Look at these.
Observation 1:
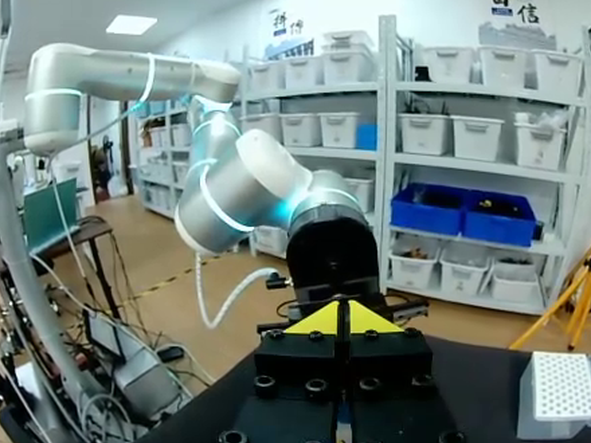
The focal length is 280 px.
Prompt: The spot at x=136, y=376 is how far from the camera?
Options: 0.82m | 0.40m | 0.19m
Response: 0.82m

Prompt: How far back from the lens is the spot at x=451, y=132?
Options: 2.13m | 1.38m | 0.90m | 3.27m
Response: 1.38m

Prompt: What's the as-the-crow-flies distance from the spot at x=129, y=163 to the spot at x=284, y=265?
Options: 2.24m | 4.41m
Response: 4.41m

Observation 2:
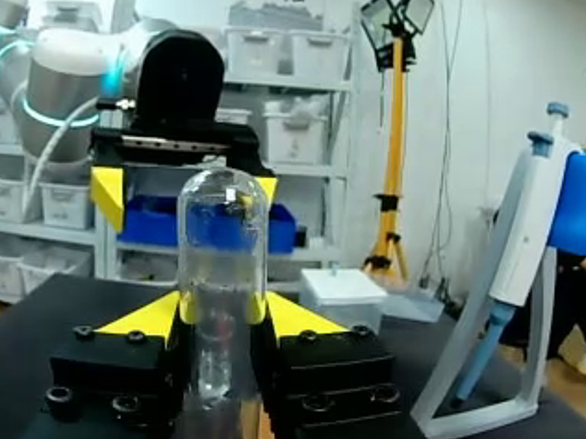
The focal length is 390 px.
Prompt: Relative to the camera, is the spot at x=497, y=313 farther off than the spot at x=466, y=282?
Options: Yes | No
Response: No

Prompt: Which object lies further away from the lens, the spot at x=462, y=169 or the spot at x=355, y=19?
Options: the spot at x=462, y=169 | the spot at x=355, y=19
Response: the spot at x=462, y=169

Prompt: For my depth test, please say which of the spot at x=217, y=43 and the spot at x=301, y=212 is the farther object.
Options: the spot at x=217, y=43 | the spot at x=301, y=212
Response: the spot at x=301, y=212

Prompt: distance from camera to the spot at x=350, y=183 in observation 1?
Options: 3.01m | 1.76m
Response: 1.76m

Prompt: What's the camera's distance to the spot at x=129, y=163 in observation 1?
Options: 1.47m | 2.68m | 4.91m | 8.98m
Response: 4.91m

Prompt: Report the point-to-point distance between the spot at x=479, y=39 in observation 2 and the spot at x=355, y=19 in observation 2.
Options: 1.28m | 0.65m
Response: 1.28m

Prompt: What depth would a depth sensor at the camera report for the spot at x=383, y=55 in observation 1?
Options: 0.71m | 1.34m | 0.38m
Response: 1.34m

